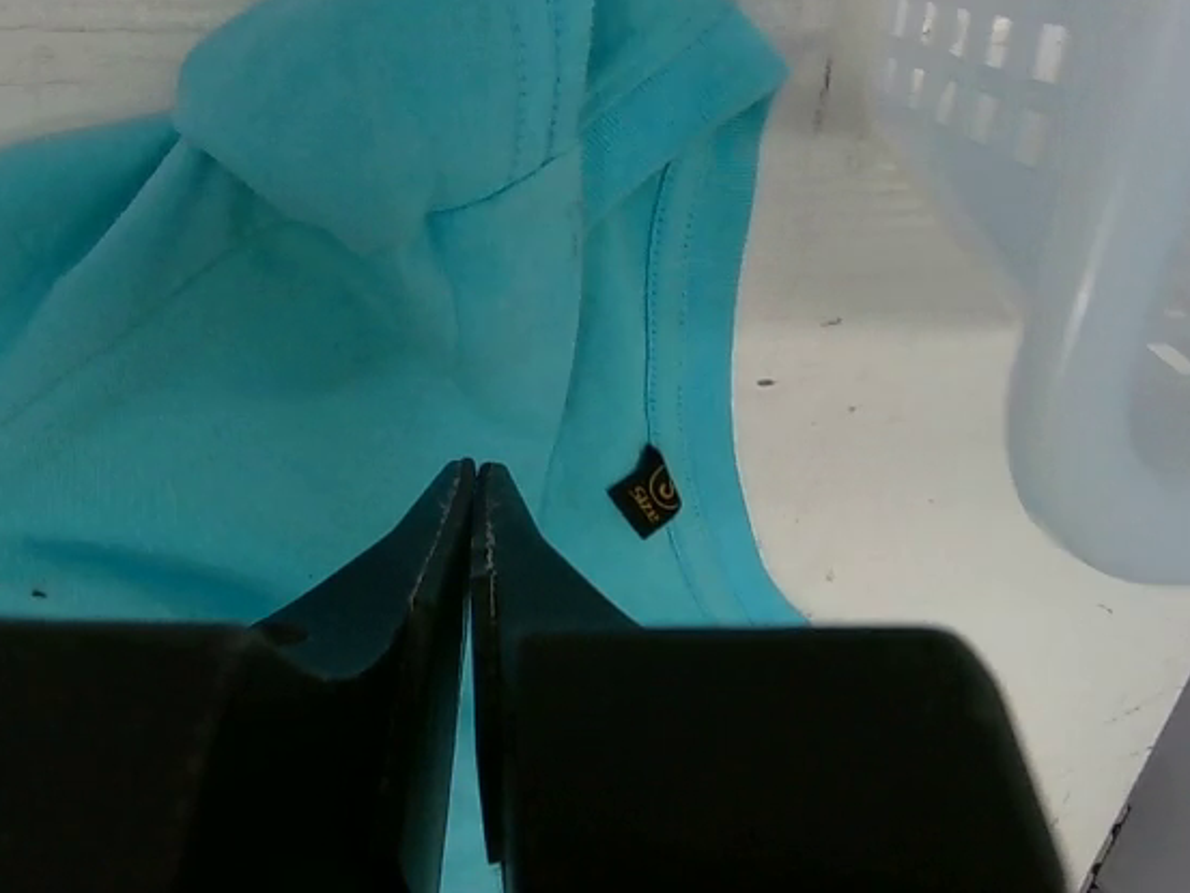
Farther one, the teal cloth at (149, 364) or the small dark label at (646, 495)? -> The small dark label, I'd say.
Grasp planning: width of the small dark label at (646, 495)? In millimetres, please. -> Probably around 15mm.
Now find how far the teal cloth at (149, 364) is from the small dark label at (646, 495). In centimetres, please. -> Straight line: 12.1cm.
